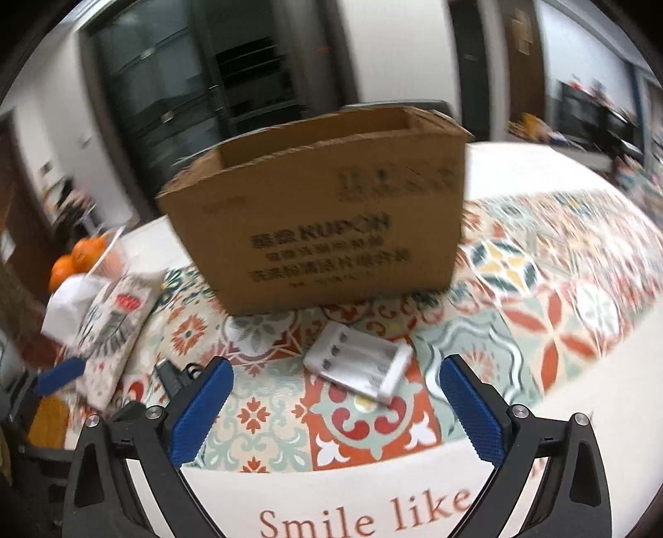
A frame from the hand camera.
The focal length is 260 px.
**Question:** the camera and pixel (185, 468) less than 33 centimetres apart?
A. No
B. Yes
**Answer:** B

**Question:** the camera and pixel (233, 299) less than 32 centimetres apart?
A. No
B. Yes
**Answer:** B

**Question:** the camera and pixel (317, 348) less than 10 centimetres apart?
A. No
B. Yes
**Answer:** A

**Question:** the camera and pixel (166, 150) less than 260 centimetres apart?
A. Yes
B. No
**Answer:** A

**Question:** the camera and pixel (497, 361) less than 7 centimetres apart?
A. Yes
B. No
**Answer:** B

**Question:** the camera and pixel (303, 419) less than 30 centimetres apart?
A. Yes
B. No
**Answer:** A

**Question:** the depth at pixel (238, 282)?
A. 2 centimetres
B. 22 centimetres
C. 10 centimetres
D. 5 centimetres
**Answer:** B

